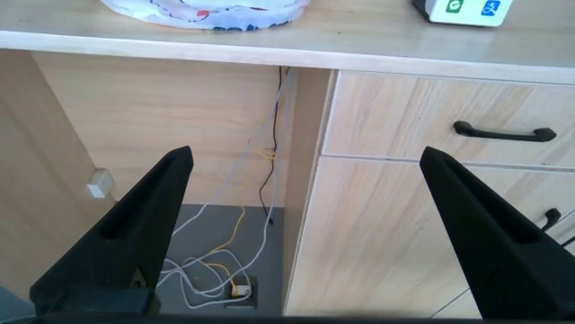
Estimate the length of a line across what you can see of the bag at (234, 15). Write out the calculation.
Physical size ≈ 20.0 cm
Edge pixels: (124, 15), (300, 15)
Apparent size = 300 − 124 = 176 px
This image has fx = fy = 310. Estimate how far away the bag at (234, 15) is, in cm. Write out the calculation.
Depth = focal length × physical size / apparent size = 310 × 20.0 / 176 = 35.2 cm
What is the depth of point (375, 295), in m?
0.796
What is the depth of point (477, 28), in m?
0.395
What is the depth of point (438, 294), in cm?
78.7
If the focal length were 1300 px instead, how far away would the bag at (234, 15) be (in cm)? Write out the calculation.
Depth = focal length × physical size / apparent size = 1300 × 20.0 / 176 = 147.7 cm
